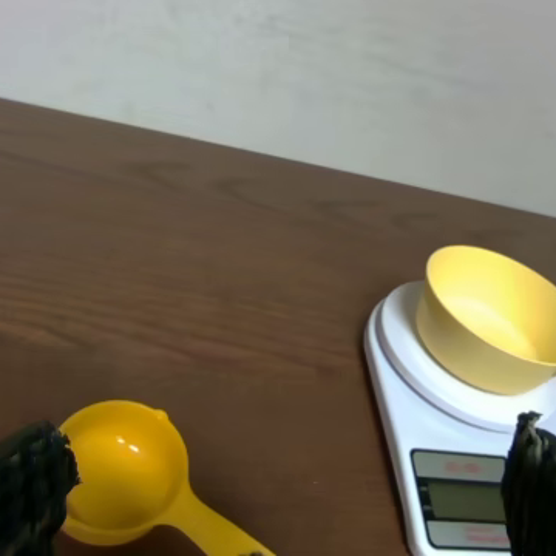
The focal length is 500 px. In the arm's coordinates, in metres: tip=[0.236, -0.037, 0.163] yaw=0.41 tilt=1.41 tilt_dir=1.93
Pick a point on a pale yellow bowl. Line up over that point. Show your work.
Pale yellow bowl: at (502, 329)
Where the gripper would land: below the picture
Error right in the picture ≈ 0.199 m
Error up in the picture ≈ 0.227 m
Picture right, in the arm's axes = (cos(yaw), sin(yaw)) = (cos(0.41), sin(0.41)) = (0.917, 0.399)
Picture up, in the arm's axes = (-sin(yaw), cos(yaw)) = (-0.399, 0.917)
Move = error right × picture right + error up × picture up = 0.199 × (0.917, 0.399) + 0.227 × (-0.399, 0.917) = (0.092, 0.288) m
New position = tip + move = (0.236, -0.037) + (0.092, 0.288) = (0.328, 0.251) m
Distance to move = √(0.092² + 0.288²) = 0.302 m
Lined up to begin with (within 0.02 m)? 0.302 ≥ 0.02, so no
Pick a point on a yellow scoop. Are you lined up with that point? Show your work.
Yellow scoop: at (132, 494)
Where the gripper would land: below the picture
Error right in the picture ≈ -0.035 m
Error up in the picture ≈ 0.078 m
Picture right, in the arm's axes = (cos(yaw), sin(yaw)) = (cos(0.41), sin(0.41)) = (0.917, 0.399)
Picture up, in the arm's axes = (-sin(yaw), cos(yaw)) = (-0.399, 0.917)
Move = error right × picture right + error up × picture up = -0.035 × (0.917, 0.399) + 0.078 × (-0.399, 0.917) = (-0.063, 0.058) m
New position = tip + move = (0.236, -0.037) + (-0.063, 0.058) = (0.173, 0.021) m
Distance to move = √((-0.063)² + 0.058²) = 0.086 m
Lined up (within 0.02 m)? 0.086 ≥ 0.02, so no
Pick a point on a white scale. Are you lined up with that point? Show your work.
White scale: at (448, 422)
Where the gripper would land: below the picture
Error right in the picture ≈ 0.143 m
Error up in the picture ≈ 0.147 m
Picture right, in the arm's axes = (cos(yaw), sin(yaw)) = (cos(0.41), sin(0.41)) = (0.917, 0.399)
Picture up, in the arm's axes = (-sin(yaw), cos(yaw)) = (-0.399, 0.917)
Move = error right × picture right + error up × picture up = 0.143 × (0.917, 0.399) + 0.147 × (-0.399, 0.917) = (0.072, 0.192) m
New position = tip + move = (0.236, -0.037) + (0.072, 0.192) = (0.308, 0.155) m
Distance to move = √(0.072² + 0.192²) = 0.205 m
Lined up (within 0.02 m)? 0.205 ≥ 0.02, so no
